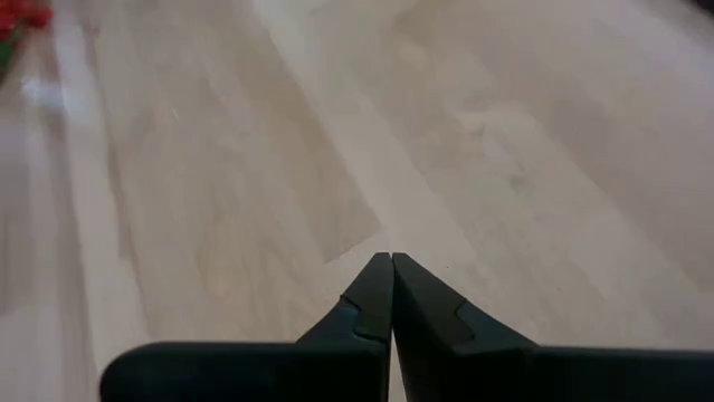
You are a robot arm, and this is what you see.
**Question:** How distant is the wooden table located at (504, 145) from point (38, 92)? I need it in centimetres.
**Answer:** 50.4

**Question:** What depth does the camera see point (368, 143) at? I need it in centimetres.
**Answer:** 29.4

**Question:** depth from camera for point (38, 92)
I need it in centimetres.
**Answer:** 41.3

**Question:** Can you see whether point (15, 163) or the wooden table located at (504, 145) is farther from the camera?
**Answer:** point (15, 163)

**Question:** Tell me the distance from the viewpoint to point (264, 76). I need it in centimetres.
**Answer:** 34.9

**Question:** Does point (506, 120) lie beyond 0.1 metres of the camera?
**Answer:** yes

